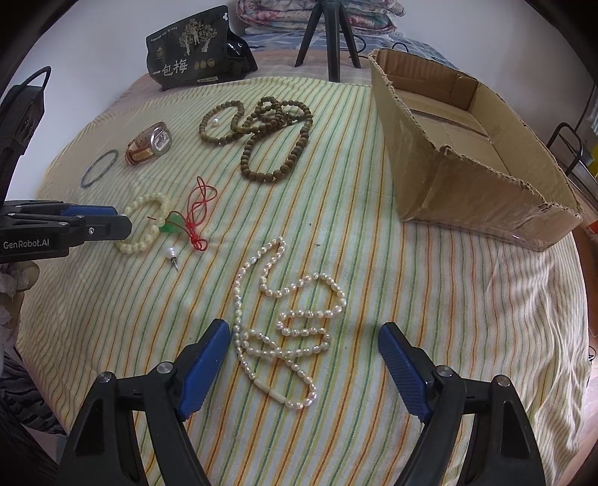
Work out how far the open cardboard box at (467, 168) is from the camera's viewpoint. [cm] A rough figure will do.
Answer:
8 cm
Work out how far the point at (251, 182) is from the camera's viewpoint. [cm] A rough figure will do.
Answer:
16 cm
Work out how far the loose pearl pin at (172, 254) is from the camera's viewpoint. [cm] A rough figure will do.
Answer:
14 cm
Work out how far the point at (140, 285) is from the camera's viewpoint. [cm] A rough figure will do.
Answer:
13 cm
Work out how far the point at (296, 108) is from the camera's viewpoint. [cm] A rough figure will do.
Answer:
21 cm
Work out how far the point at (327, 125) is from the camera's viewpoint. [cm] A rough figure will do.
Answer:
19 cm
